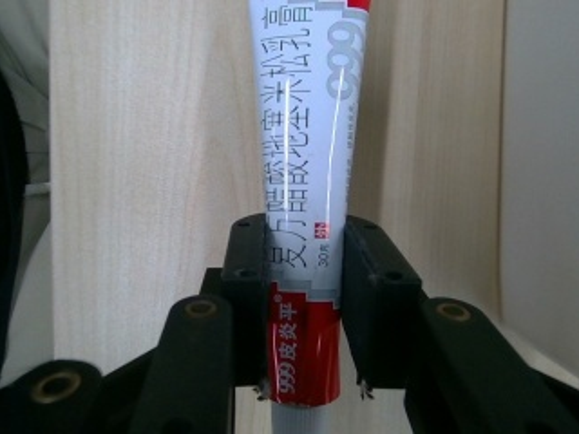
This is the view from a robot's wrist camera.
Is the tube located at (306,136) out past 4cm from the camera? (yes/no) Yes
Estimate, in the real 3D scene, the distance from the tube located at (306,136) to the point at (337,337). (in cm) 4.7
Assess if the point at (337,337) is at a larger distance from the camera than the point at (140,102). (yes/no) No
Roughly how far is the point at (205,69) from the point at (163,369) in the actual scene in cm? 13.0
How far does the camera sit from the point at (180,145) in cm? 15.6
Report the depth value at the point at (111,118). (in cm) 15.5
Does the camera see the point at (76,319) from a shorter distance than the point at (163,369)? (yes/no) No
